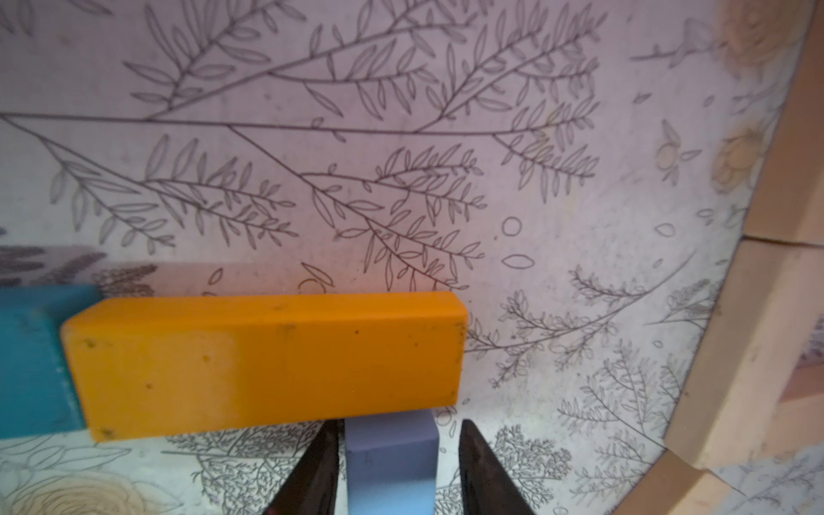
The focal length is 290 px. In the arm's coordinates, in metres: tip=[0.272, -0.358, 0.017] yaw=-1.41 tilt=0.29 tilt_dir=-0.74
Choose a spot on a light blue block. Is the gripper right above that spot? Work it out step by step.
Light blue block: pixel (389, 464)
Spot straight below the gripper: (401, 430)
Error right in the image ≈ -0.007 m
Error up in the image ≈ 0.006 m, after correcting for the viewing angle (in raw pixels, the point is below the landing spot)
Image right, in the arm's axes = (cos(yaw), sin(yaw)) = (cos(-1.41), sin(-1.41)) = (0.160, -0.987)
Image up, in the arm's axes = (-sin(yaw), cos(yaw)) = (0.987, 0.160)
Move = error right × image right + error up × image up = -0.007 × (0.160, -0.987) + 0.006 × (0.987, 0.160) = (0.005, 0.008) m
Target = tip + move = (0.272, -0.358) + (0.005, 0.008) = (0.277, -0.350) m
Length of the move = √(0.005² + 0.008²) = 0.009 m
Lined up (within 0.02 m)? 0.009 < 0.02, so yes
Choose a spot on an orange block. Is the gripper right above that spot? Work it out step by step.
Orange block: pixel (267, 361)
Spot straight below the gripper: (401, 430)
Error right in the image ≈ -0.035 m
Error up in the image ≈ 0.036 m
Image right, in the arm's axes = (cos(yaw), sin(yaw)) = (cos(-1.41), sin(-1.41)) = (0.160, -0.987)
Image up, in the arm's axes = (-sin(yaw), cos(yaw)) = (0.987, 0.160)
Move = error right × image right + error up × image up = -0.035 × (0.160, -0.987) + 0.036 × (0.987, 0.160) = (0.030, 0.040) m
Target = tip + move = (0.272, -0.358) + (0.030, 0.040) = (0.302, -0.318) m
Length of the move = √(0.030² + 0.040²) = 0.050 m
Lined up (within 0.02 m)? 0.050 ≥ 0.02, so no
